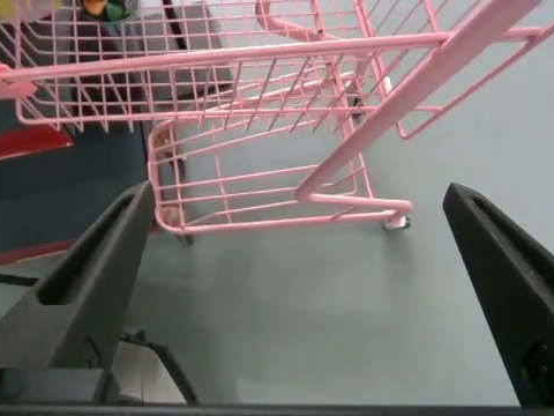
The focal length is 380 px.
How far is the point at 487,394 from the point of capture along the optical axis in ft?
2.976

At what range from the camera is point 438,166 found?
1.044m

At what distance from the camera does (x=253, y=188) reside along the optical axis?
98.6 centimetres

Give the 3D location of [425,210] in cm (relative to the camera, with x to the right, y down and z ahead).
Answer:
(39.0, 0.9, 101.1)

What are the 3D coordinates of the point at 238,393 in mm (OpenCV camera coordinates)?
(-91, 439, 902)

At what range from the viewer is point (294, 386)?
0.903m

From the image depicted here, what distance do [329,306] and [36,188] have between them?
30.11 inches

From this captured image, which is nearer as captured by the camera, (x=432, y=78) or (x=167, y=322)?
(x=432, y=78)

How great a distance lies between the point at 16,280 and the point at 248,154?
0.660 meters

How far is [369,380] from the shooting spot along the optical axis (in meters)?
0.906

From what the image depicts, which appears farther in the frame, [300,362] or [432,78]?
[300,362]

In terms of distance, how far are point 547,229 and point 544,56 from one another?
0.509 metres

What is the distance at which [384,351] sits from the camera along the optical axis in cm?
92.3

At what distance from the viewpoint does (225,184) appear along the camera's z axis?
980 mm

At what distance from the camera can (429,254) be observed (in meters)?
0.983

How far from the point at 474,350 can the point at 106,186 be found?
3.165 feet

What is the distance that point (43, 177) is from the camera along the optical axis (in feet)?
2.983

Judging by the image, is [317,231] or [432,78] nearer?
[432,78]

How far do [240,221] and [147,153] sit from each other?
28.4cm

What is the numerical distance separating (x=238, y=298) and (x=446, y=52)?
30.75 inches

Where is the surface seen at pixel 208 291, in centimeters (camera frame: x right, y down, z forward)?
(-17.1, 21.1, 95.5)
